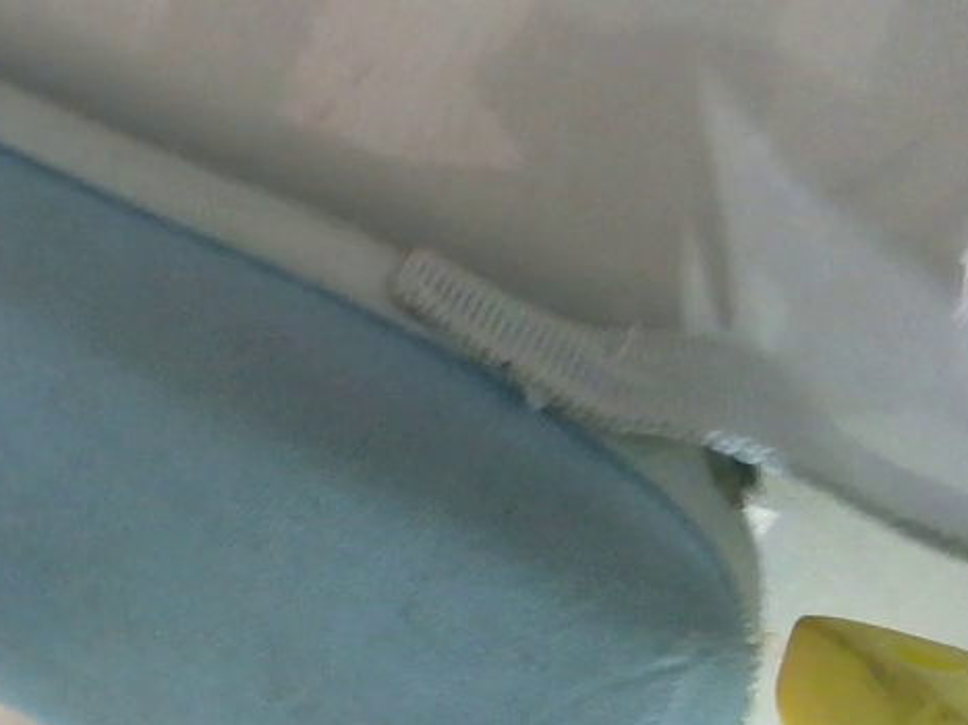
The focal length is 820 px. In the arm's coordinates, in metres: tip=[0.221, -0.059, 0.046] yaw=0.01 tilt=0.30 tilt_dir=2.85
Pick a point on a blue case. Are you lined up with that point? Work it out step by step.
Blue case: pixel (224, 552)
Going straight down, the gripper lands at: (376, 655)
Offset right in the picture ≈ -0.018 m
Offset up in the picture ≈ 0.012 m
Picture right, in the arm's axes = (cos(yaw), sin(yaw)) = (cos(0.01), sin(0.01)) = (1.000, 0.010)
Picture up, in the arm's axes = (-sin(yaw), cos(yaw)) = (-0.010, 1.000)
Move = offset right × picture right + offset up × picture up = -0.018 × (1.000, 0.010) + 0.012 × (-0.010, 1.000) = (-0.018, 0.012) m
Goal = tip + move = (0.221, -0.059) + (-0.018, 0.012) = (0.203, -0.047) m
Distance to move = √((-0.018)² + 0.012²) = 0.022 m
Lined up (within 0.02 m)? 0.022 ≥ 0.02, so no
